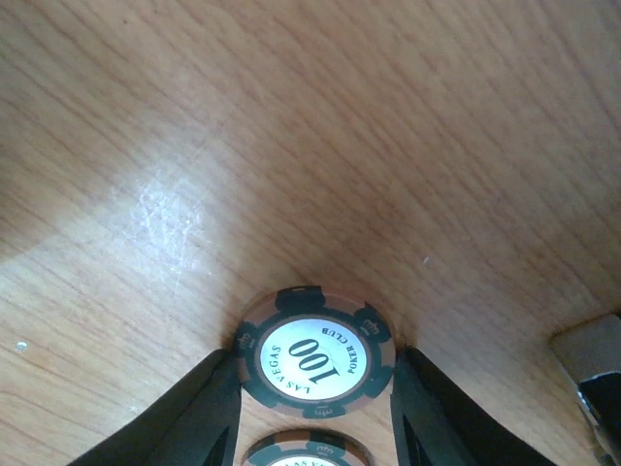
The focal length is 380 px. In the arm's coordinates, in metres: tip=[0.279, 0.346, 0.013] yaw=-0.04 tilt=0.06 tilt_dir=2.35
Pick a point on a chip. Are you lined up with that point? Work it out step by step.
Chip: pixel (313, 347)
Where the gripper would land: (315, 367)
Gap right in the image ≈ 0.000 m
Gap up in the image ≈ 0.010 m
Image right, in the arm's axes = (cos(yaw), sin(yaw)) = (cos(-0.04), sin(-0.04)) = (0.999, -0.040)
Image up, in the arm's axes = (-sin(yaw), cos(yaw)) = (0.040, 0.999)
Move = gap right × image right + gap up × image up = 0.000 × (0.999, -0.040) + 0.010 × (0.040, 0.999) = (0.000, 0.010) m
New position = tip + move = (0.279, 0.346) + (0.000, 0.010) = (0.279, 0.356) m
Distance to move = √(0.000² + 0.010²) = 0.010 m
Lined up (within 0.02 m)? 0.010 < 0.02, so yes
